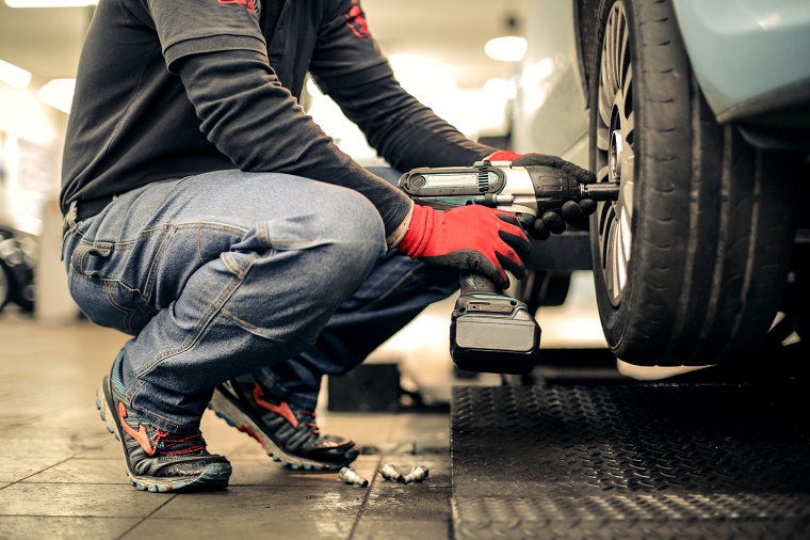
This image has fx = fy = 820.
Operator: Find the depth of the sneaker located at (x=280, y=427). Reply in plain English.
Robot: 50.0 in, roughly.
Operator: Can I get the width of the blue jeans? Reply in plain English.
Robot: It measures about 13.5 in.
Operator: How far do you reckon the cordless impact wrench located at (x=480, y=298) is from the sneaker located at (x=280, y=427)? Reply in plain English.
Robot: Just about 16.0 in.
